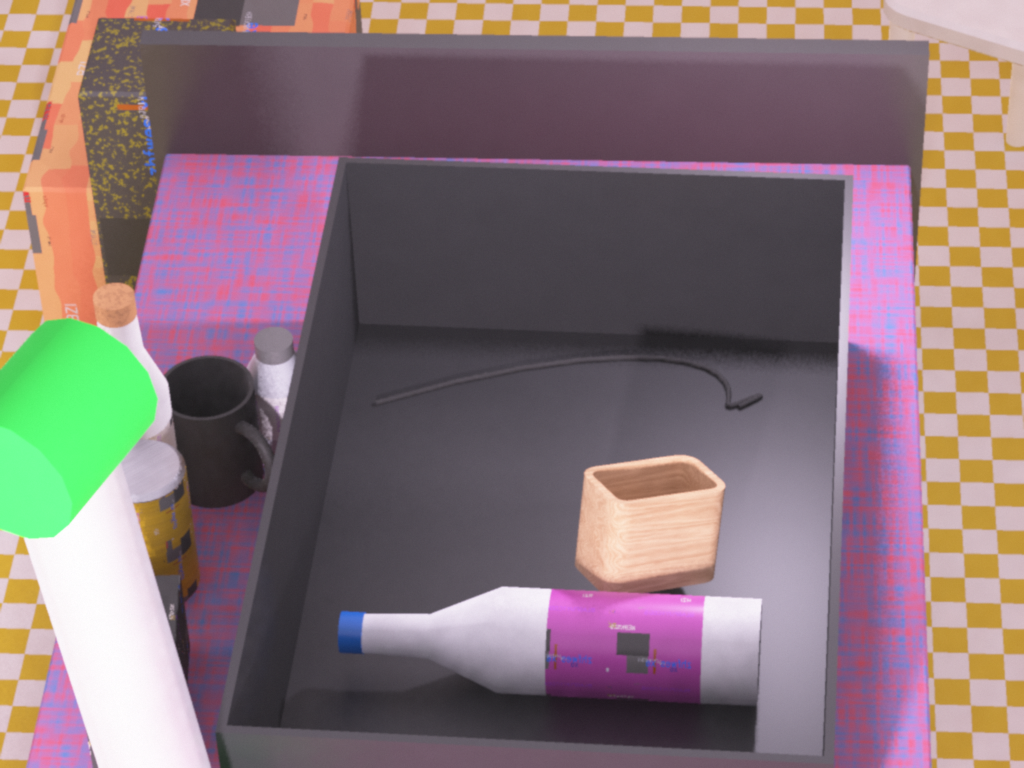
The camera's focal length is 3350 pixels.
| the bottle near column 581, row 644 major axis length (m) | 0.30 |
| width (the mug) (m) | 0.06 |
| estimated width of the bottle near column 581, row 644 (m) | 0.08 |
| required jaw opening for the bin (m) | 0.10 |
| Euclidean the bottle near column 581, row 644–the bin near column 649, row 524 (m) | 0.10 |
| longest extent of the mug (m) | 0.11 |
